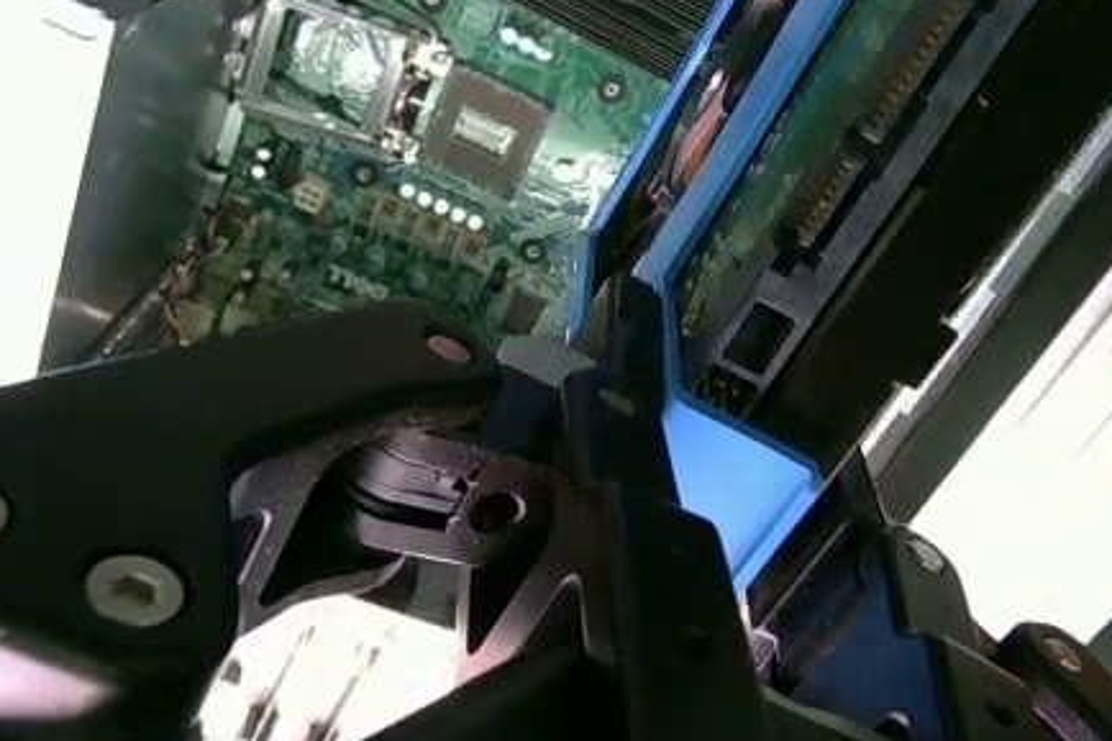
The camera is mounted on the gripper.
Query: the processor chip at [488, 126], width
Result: ~4.0 cm
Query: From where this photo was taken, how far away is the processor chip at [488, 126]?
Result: ~40.2 cm
